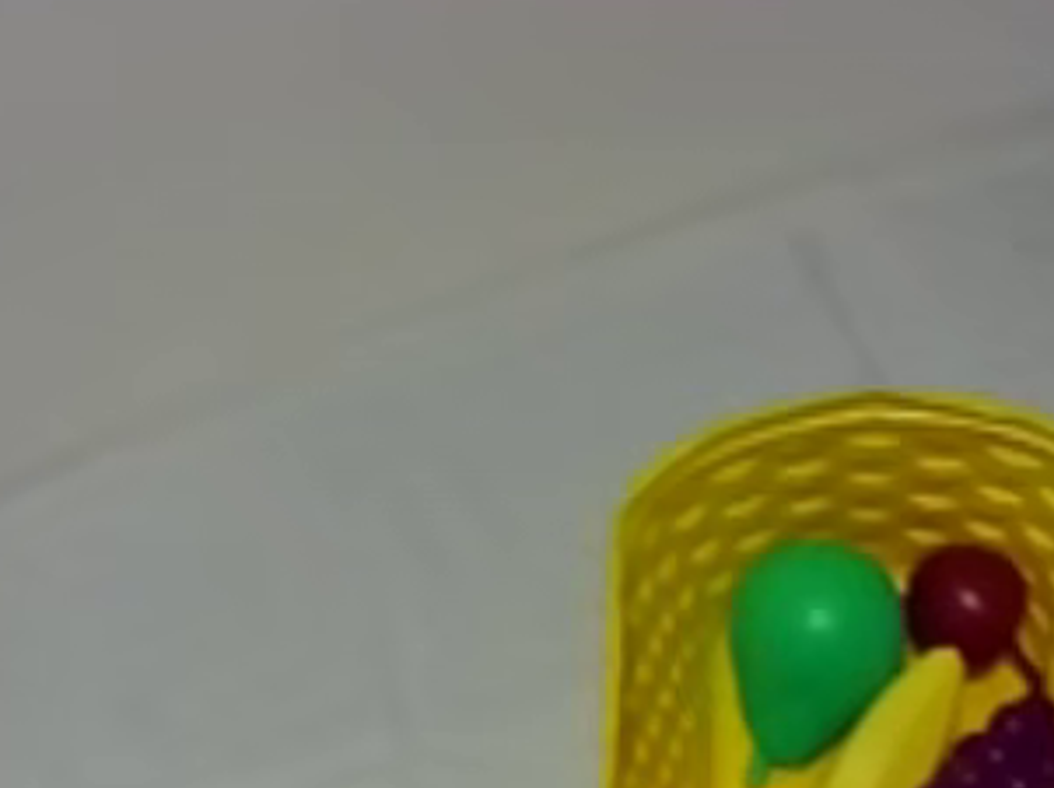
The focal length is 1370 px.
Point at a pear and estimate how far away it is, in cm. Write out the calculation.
Position in the image: (810, 639)
Endpoints: (815, 541), (815, 758)
Size in the image = 758 − 541 = 217 px
Actual size ≈ 7.7 cm
Distance = focal length × actual size / size in the image = 1370 × 7.7 / 217 = 48.6 cm
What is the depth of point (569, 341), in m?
0.599
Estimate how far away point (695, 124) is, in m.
0.585
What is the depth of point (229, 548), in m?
0.576
